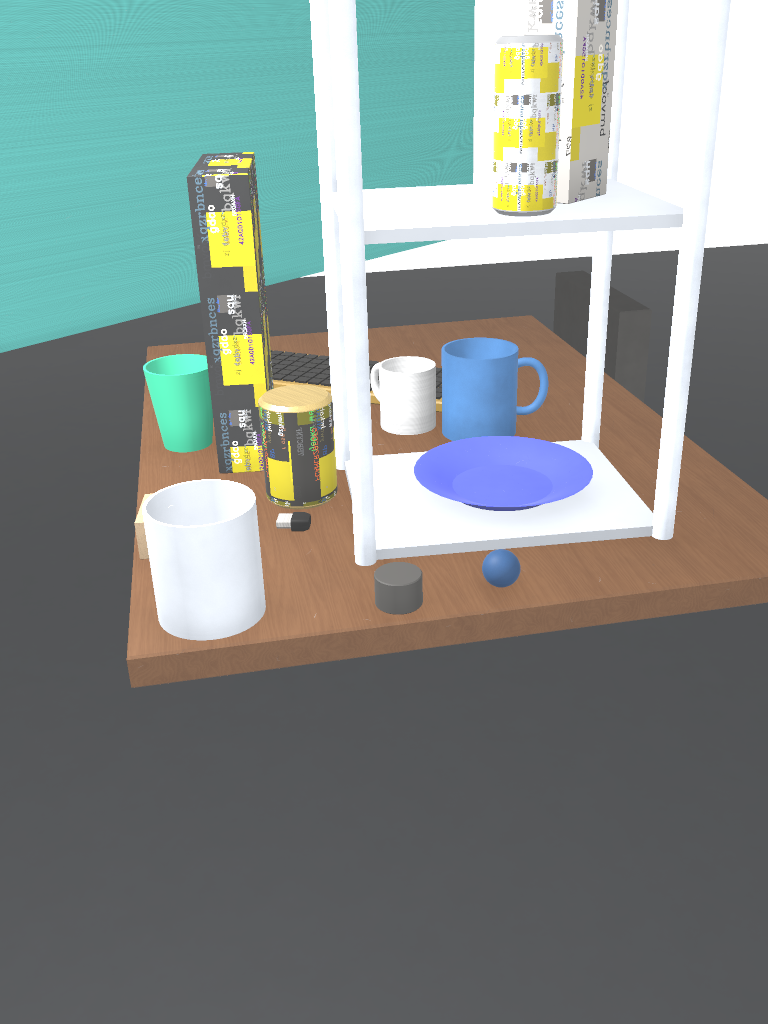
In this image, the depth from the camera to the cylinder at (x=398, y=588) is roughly 817 millimetres.
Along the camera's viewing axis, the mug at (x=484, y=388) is 1126 millimetres out.
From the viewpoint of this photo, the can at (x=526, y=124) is 789 millimetres away.
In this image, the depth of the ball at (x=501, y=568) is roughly 845 millimetres.
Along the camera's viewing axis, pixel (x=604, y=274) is 1044 millimetres out.
